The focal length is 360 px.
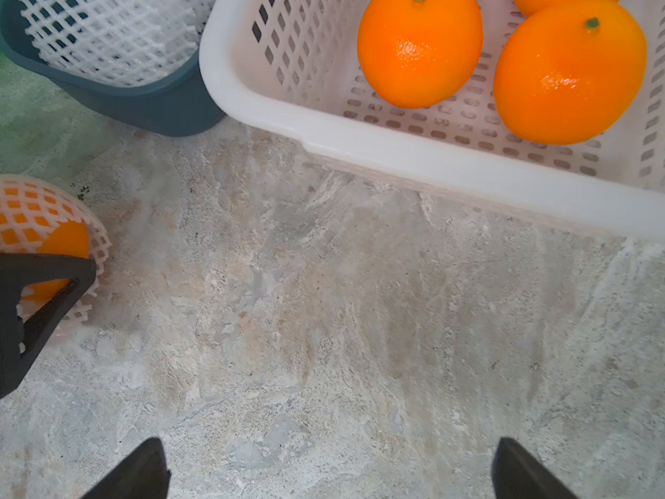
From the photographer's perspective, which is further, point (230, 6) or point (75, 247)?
point (75, 247)

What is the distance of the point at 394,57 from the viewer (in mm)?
214

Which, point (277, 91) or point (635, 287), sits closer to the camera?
point (277, 91)

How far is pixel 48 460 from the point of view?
228 mm

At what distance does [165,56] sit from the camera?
22.6 cm

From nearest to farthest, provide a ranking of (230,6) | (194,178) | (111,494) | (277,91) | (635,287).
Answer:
(111,494) < (230,6) < (277,91) < (635,287) < (194,178)

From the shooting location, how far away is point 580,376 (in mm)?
213

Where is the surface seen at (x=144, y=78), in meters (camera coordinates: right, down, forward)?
(-0.122, -0.102, 0.229)

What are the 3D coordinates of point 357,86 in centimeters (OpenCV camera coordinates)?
(1.8, -11.2, 26.7)

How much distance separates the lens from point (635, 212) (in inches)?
5.14

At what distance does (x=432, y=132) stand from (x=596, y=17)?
3.92 inches

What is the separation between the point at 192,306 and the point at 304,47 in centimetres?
17.4

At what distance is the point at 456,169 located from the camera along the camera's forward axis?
14.0 cm

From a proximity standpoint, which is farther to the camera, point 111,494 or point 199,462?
point 199,462

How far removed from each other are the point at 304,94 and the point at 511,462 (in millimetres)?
210

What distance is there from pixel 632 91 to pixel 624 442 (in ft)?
0.59

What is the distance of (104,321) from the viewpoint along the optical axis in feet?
0.81

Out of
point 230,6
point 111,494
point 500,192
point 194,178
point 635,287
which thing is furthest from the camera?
point 194,178

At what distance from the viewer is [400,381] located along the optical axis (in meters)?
0.22

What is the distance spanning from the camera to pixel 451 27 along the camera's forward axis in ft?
0.68

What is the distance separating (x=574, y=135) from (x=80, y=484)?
0.36 meters

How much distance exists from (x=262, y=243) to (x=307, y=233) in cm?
3.2

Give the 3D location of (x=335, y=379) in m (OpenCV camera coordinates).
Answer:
(0.002, 0.075, 0.224)
